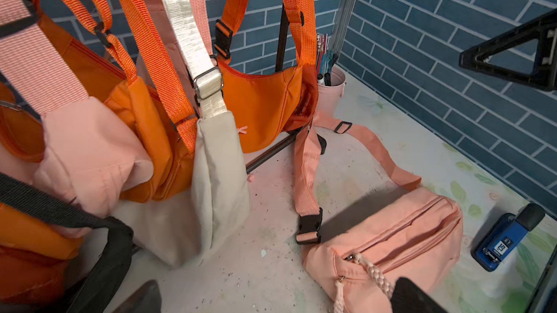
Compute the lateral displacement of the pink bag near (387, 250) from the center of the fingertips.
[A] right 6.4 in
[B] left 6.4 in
A
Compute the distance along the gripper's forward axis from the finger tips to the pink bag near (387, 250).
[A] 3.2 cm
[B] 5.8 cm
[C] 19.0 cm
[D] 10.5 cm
C
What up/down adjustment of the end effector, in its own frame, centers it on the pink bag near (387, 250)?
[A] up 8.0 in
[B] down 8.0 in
B
